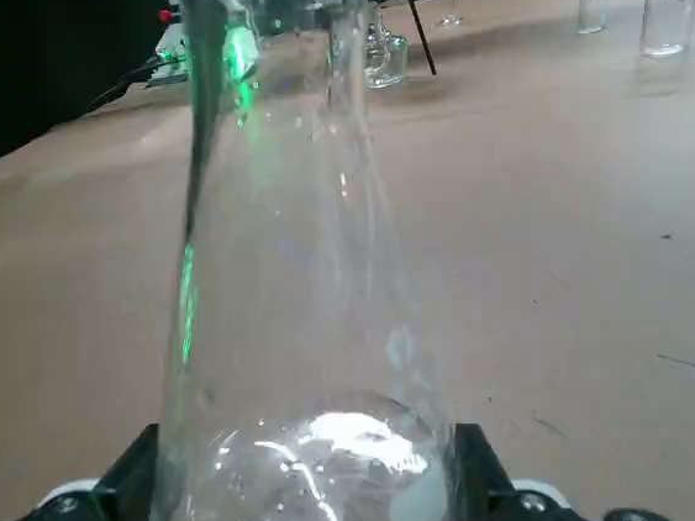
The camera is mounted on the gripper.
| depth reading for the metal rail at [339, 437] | Not in view. |
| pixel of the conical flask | [307, 370] |
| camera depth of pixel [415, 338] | 21.2 centimetres. |
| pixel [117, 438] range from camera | 19.9 centimetres. |
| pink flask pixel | Not visible. |
